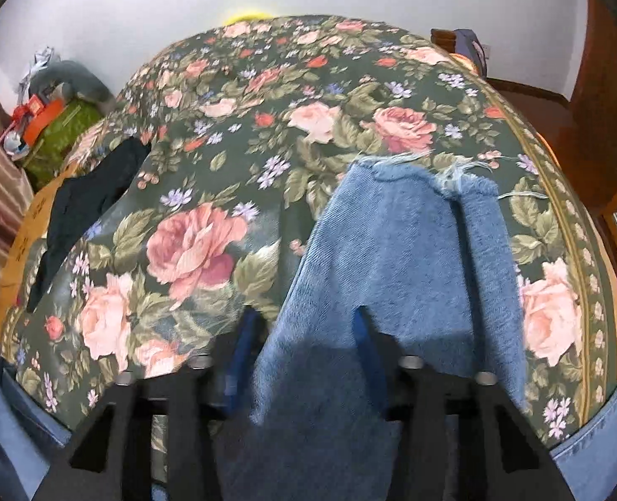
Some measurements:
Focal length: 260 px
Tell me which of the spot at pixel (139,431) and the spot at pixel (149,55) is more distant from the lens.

Of the spot at pixel (139,431) and the spot at pixel (149,55), the more distant from the viewpoint is the spot at pixel (149,55).

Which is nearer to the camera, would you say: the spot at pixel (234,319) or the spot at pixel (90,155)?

Of the spot at pixel (90,155) and the spot at pixel (234,319), the one nearer the lens is the spot at pixel (234,319).

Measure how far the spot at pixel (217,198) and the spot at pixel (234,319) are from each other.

The 3D distance between the spot at pixel (217,198) and the spot at pixel (234,319) comes to 7.7cm.

